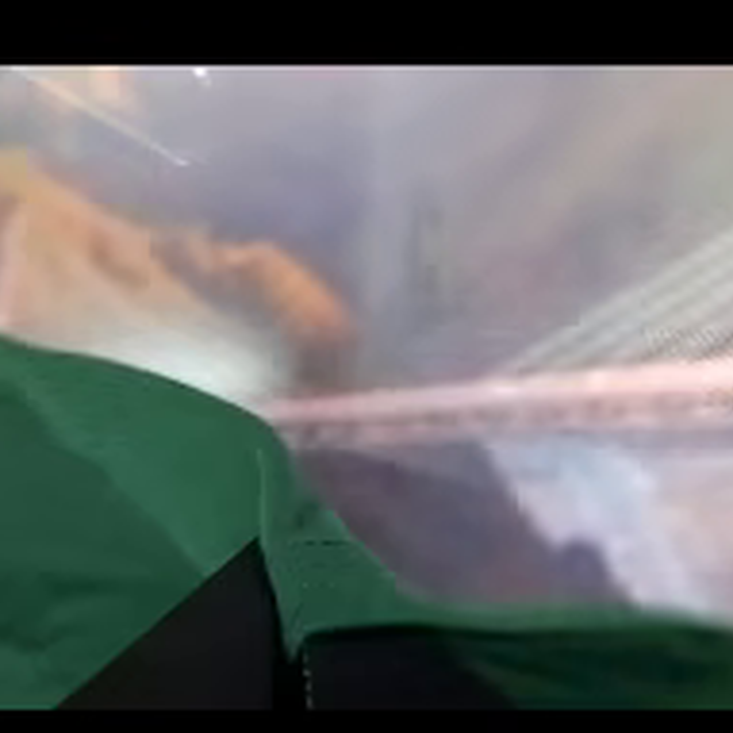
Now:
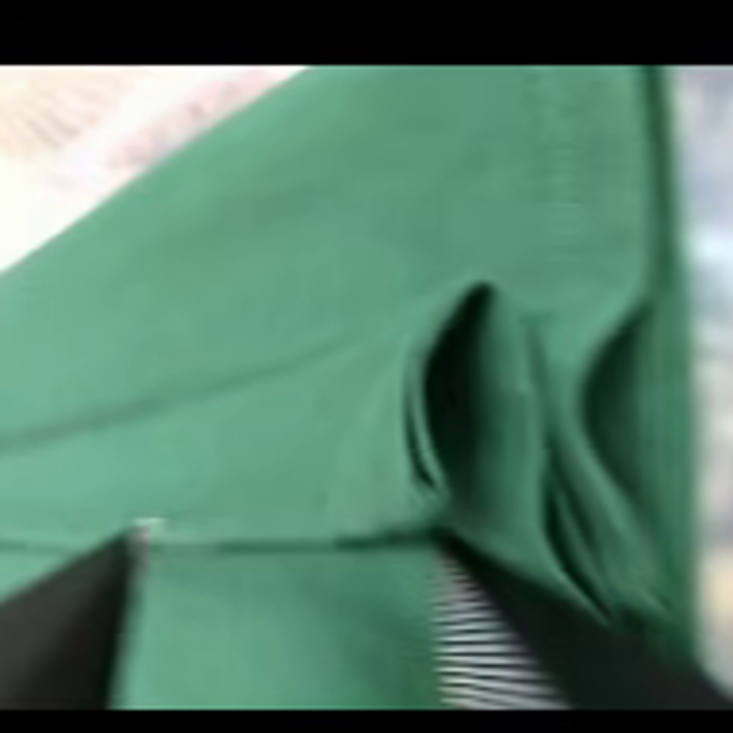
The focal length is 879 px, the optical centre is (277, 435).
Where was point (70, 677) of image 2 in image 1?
on the gripper
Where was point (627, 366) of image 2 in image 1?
out of view
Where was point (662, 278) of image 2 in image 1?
out of view
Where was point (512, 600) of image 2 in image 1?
on the gripper
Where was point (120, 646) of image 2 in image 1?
on the gripper
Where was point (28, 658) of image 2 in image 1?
on the gripper
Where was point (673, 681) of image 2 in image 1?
on the gripper
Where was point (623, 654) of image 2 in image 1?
on the gripper
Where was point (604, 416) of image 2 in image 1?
out of view
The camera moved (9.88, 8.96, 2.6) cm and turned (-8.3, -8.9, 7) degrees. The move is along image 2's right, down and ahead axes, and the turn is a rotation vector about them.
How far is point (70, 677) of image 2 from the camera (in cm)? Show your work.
Match in image 1: it moves with the camera, so can't triangulate
Estimated depth ≈ 14.9 cm
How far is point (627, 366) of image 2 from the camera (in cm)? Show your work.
Match in image 1: out of view, so can't triangulate
Estimated depth ≈ 18.4 cm
